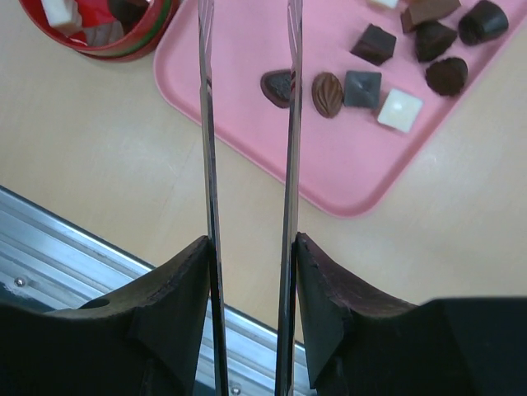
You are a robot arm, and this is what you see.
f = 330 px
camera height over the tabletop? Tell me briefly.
The camera is at 28.0 cm.
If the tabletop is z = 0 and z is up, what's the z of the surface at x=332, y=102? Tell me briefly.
It's 1.6 cm up.
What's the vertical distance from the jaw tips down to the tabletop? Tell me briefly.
The drop is 13.9 cm.
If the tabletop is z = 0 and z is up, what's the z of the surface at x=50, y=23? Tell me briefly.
It's 2.6 cm up.
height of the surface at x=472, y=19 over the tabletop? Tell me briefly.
Its height is 2.0 cm.
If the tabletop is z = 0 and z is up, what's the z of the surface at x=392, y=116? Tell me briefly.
It's 1.7 cm up.
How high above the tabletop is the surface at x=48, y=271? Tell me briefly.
Its height is 0.0 cm.
